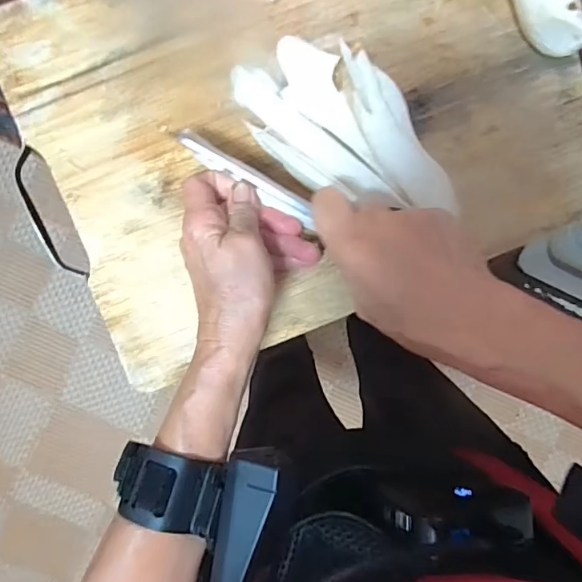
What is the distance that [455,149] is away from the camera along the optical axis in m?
0.344

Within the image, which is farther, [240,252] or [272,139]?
[272,139]

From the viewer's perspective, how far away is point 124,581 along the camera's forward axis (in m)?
0.252

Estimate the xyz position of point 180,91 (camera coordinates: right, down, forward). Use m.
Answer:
(-0.078, -0.142, 0.330)

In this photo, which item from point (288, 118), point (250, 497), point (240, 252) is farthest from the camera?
point (288, 118)

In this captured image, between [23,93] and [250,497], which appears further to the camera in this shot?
[23,93]

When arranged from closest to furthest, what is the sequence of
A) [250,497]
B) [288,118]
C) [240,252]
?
[250,497], [240,252], [288,118]

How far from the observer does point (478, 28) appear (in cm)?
32.5

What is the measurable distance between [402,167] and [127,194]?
0.195m

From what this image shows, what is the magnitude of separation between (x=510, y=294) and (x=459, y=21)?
0.691 feet

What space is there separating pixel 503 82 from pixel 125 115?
0.892 feet

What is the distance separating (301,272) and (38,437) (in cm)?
117.0

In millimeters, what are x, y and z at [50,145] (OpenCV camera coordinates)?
(-168, -103, 333)

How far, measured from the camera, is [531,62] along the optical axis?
329mm

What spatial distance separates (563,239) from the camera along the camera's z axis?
39.2cm

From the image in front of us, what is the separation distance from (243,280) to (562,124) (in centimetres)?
26.1

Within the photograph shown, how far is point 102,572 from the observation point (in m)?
0.256

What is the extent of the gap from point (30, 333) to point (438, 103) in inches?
46.83

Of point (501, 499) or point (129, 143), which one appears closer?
point (501, 499)

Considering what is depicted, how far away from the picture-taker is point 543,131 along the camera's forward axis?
340mm

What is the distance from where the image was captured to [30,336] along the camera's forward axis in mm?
1228

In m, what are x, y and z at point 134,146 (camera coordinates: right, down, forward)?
(-0.111, -0.104, 0.336)

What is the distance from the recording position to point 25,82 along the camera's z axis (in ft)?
1.066
